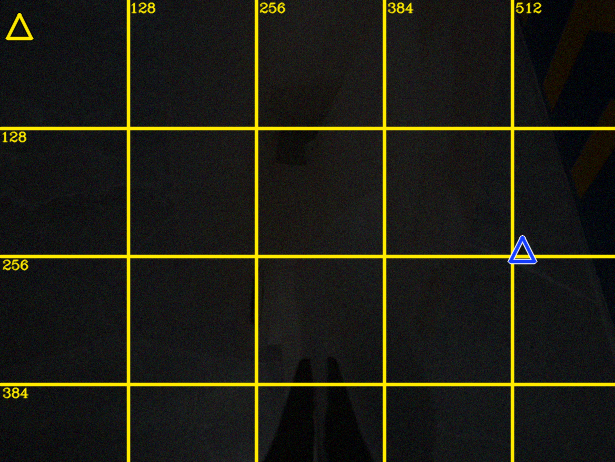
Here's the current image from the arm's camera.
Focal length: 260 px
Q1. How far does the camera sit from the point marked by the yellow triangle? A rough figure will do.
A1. 16 centimeters

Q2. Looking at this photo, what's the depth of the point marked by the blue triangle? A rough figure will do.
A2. 18 centimeters

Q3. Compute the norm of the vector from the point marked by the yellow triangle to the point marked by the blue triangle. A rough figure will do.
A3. 34 centimeters

